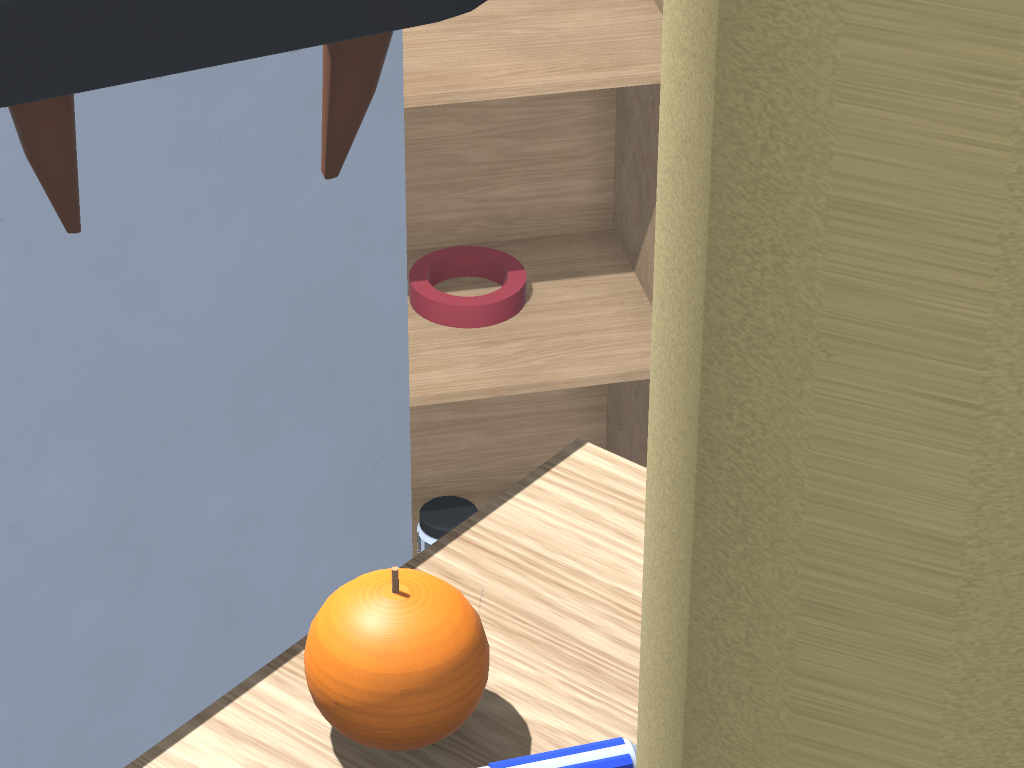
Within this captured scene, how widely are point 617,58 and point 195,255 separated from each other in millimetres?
1208

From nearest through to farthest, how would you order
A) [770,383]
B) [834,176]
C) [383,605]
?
[834,176]
[770,383]
[383,605]

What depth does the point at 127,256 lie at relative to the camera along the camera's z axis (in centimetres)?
100.1

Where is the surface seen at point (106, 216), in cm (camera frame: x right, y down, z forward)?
(-15.2, -6.3, 98.3)

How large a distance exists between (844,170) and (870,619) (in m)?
0.057

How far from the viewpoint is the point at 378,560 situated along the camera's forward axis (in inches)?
47.87

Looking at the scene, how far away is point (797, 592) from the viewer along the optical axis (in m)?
0.303

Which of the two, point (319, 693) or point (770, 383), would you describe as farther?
point (319, 693)

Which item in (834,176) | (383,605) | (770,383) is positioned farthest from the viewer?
(383,605)

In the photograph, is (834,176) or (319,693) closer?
(834,176)

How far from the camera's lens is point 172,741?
94.6cm

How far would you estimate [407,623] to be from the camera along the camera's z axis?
910mm

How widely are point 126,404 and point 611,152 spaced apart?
1.512 m

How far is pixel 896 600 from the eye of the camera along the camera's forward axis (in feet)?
0.978

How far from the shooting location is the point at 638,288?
8.063 feet

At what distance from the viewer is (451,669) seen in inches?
35.90

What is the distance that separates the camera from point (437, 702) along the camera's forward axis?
2.990 feet

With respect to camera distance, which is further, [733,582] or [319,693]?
[319,693]

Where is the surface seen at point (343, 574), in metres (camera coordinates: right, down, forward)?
(-0.077, 0.087, 1.196)

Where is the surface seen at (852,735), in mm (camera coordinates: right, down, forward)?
(40, 42, 311)

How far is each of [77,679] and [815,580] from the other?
80.1 cm

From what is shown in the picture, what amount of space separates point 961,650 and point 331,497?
0.879 m

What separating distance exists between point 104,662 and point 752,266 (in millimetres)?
822
